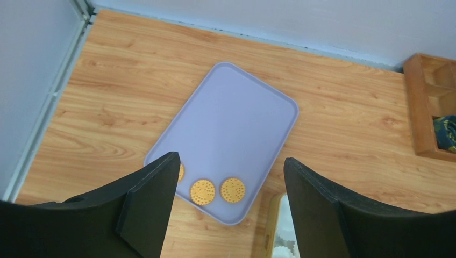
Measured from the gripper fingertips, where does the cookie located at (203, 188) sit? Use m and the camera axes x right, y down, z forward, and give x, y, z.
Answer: (-0.053, 0.089, 0.289)
